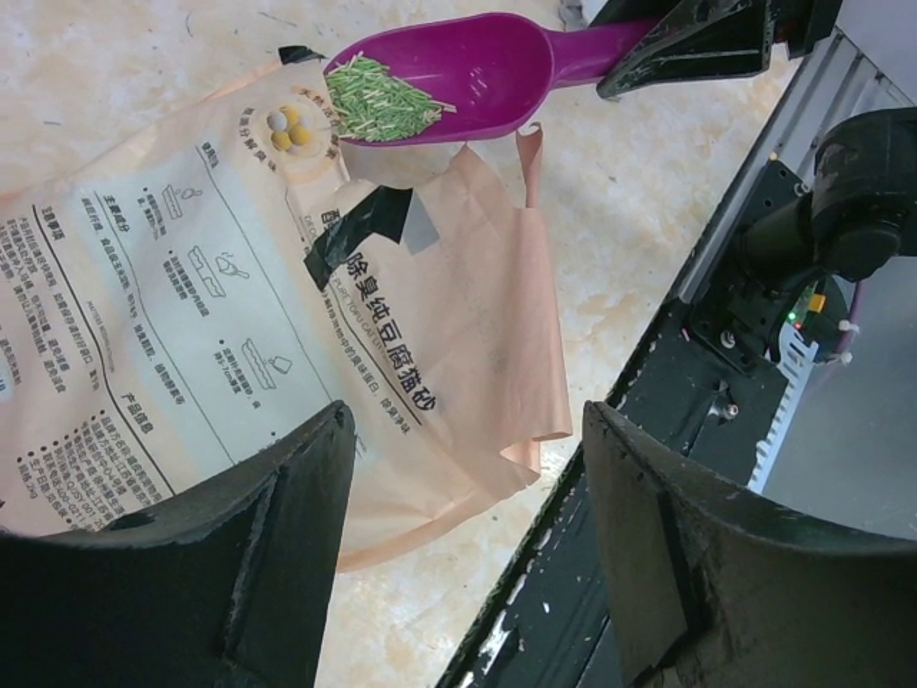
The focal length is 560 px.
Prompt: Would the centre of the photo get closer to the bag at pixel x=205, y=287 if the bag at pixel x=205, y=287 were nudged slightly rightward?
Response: yes

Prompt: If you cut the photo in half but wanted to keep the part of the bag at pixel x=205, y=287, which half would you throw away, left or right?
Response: right

